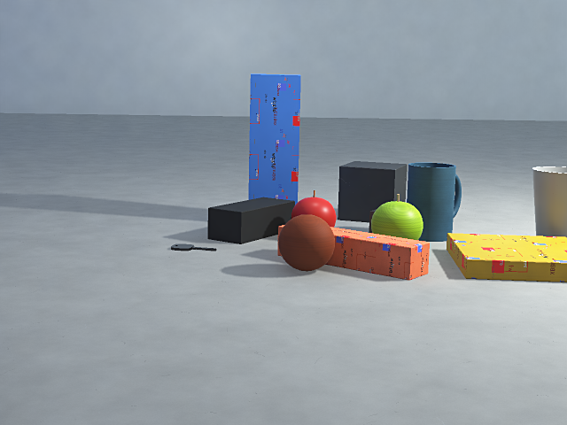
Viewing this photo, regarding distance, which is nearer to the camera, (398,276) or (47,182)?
(398,276)

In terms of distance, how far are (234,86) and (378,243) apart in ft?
11.71

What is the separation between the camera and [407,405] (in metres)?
0.59

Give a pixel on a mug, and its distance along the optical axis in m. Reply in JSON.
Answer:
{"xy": [434, 197], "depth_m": 1.172}

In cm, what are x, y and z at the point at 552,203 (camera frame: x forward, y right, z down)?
(112.9, 36.3, -1.3)

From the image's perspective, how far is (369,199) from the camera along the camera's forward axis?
51.90 inches

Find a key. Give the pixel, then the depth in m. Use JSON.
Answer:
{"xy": [189, 247], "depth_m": 1.089}

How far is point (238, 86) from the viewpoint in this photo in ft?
14.62

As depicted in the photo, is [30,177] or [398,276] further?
[30,177]

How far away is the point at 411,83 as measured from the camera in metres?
4.63

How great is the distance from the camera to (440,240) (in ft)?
3.88

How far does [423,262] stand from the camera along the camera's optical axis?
0.98 metres

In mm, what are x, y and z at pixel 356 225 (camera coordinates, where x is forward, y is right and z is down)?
(1299, 113, 20)

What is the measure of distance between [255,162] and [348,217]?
0.18m

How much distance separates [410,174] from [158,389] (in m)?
0.67

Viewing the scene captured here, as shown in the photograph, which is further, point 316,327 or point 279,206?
point 279,206

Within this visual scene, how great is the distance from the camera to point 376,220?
1.11 meters

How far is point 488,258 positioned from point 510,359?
0.29 m

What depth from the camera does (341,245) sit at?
1.00m
